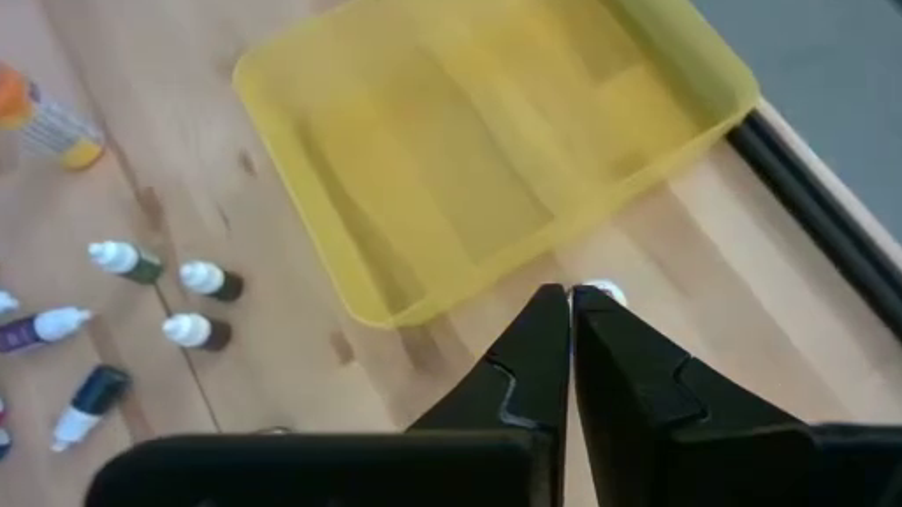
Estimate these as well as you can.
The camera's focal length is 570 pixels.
[request] Suppose the image is mirrored across its vertical midline. Is the orange-capped bottle seen at (6, 101) then left or right of centre?
[reply] Right
[request] If you kept only the pixel columns with index above width / 2, would the orange-capped bottle seen at (6, 101) still be visible?
[reply] No
